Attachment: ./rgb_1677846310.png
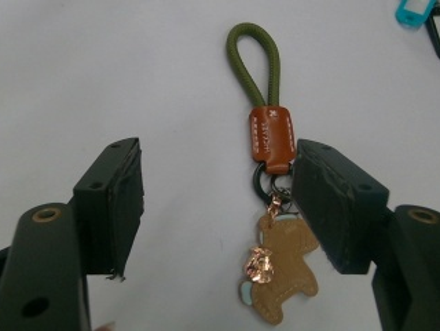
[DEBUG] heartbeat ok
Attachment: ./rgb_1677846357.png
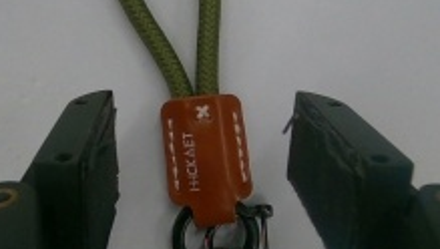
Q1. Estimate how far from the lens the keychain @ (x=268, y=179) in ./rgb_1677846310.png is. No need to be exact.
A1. 7 in or so.

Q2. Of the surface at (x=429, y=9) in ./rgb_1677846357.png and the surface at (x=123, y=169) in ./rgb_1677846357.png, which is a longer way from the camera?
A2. The surface at (x=429, y=9) in ./rgb_1677846357.png is deeper.

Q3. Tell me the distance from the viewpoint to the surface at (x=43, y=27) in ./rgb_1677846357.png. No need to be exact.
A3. Roughly 5 in from the viewpoint.

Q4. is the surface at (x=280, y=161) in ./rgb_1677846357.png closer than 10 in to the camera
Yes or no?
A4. Yes.

